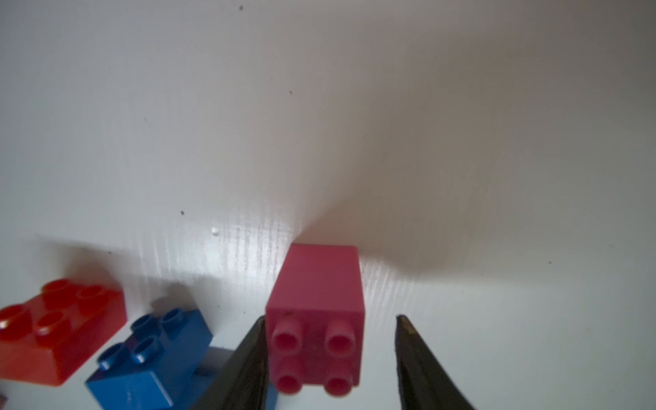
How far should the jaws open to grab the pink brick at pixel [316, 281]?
3.1 cm.

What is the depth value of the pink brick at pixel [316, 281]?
8.3 cm.

